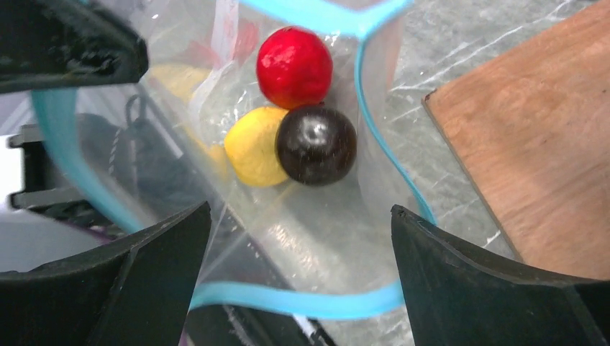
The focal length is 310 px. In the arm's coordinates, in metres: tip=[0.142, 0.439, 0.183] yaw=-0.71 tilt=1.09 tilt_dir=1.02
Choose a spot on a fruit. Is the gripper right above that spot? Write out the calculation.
Fruit: at (293, 59)
Going straight down, the gripper lands at: (358, 223)
Error right in the image ≈ -0.040 m
Error up in the image ≈ 0.138 m
Image right, in the arm's axes = (cos(yaw), sin(yaw)) = (cos(-0.71), sin(-0.71)) = (0.758, -0.652)
Image up, in the arm's axes = (-sin(yaw), cos(yaw)) = (0.652, 0.758)
Move = error right · image right + error up · image up = -0.040 · (0.758, -0.652) + 0.138 · (0.652, 0.758) = (0.060, 0.131) m
Target = tip + move = (0.142, 0.439) + (0.060, 0.131) = (0.202, 0.570) m
Distance to move = √(0.060² + 0.131²) = 0.144 m
Lined up (within 0.02 m)? 0.144 ≥ 0.02, so no
